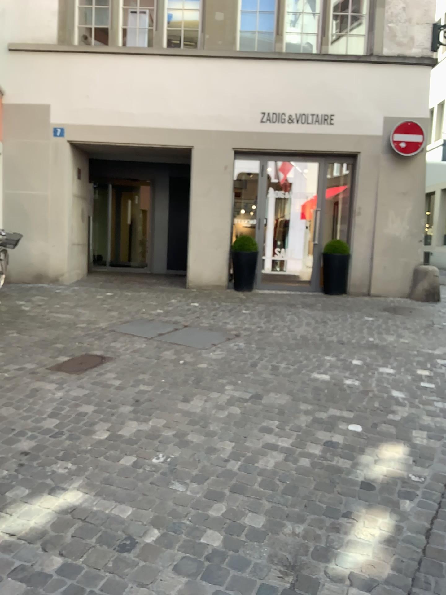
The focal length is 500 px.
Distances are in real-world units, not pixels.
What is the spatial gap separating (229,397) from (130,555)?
1.77 metres

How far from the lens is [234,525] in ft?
7.19

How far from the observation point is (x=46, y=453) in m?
2.78

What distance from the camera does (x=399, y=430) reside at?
320cm

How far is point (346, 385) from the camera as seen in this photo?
156 inches

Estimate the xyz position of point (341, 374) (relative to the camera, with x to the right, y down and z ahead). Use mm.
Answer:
(1004, 670, 4258)

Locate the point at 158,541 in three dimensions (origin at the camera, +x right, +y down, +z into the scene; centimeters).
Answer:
(-27, 102, 207)

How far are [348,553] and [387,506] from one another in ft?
1.45

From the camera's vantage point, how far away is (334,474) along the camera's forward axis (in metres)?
2.64

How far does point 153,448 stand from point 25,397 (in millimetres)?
1245

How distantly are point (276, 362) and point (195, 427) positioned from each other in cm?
159

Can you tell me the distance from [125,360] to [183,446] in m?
1.77

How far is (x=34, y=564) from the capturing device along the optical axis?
1.94m

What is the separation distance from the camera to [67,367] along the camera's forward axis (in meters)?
4.23

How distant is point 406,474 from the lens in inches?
105

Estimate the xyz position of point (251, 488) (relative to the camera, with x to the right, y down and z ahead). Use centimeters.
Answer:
(13, 96, 248)

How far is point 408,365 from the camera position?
4.52 m
